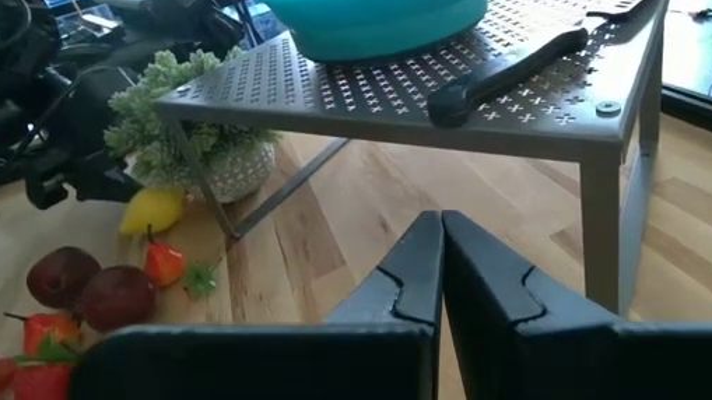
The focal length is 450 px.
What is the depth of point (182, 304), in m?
0.340
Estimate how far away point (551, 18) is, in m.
0.300
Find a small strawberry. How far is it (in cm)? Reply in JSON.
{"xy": [165, 265], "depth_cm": 35.8}
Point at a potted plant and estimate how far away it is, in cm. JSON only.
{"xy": [234, 148], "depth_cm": 39.7}
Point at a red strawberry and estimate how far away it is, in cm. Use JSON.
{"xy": [41, 379], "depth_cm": 27.6}
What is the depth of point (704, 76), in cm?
214.4
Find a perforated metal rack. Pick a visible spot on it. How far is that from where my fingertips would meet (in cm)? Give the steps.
Where the fingertips would meet: pixel (446, 225), depth ≈ 10.9 cm
Perforated metal rack: pixel (564, 119), depth ≈ 18.4 cm
Ahead = object depth − fingertip depth = 18.4 − 10.9 = 7.5 cm
Right of the fingertips ≈ 5.6 cm
Down from the fingertips ≈ -3.0 cm
Total distance = √(ahead² + right² + down²) = √(7.5² + 5.6² + (-3.0)²) = 9.8 cm
